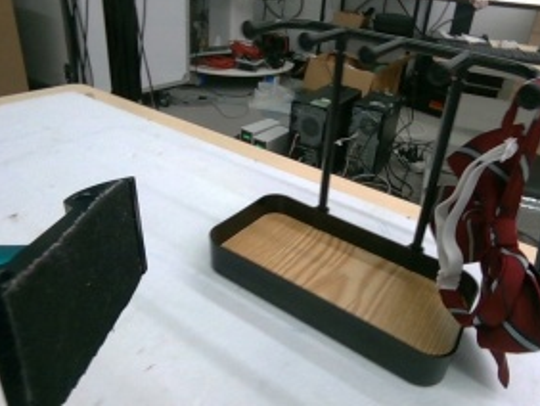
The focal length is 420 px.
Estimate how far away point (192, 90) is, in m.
2.845
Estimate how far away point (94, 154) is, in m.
0.503
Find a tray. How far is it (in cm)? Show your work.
Location: (347, 278)
Endpoints: (236, 214), (458, 342)
Span in the image = sqrt((458 - 236)^2 + (342 - 214)^2) = 256 px
True span ≈ 20.1 cm
Depth = focal length * true span / span in the image = 420 * 20.1 / 256 = 33.0 cm
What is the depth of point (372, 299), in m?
0.313
